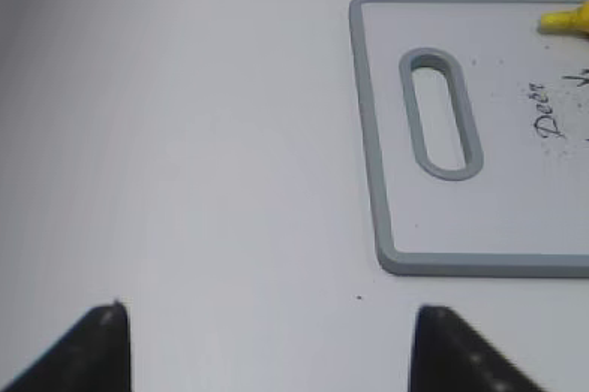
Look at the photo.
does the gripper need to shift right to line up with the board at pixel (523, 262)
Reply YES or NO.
YES
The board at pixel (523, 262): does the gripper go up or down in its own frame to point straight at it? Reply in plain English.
For pointing at the board at pixel (523, 262), the required vertical shift in the gripper frame is down.
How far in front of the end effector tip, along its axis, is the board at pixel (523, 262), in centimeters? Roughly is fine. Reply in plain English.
Projected onto the approach axis, the distance from the fingertips to the board at pixel (523, 262) comes to 25 cm.
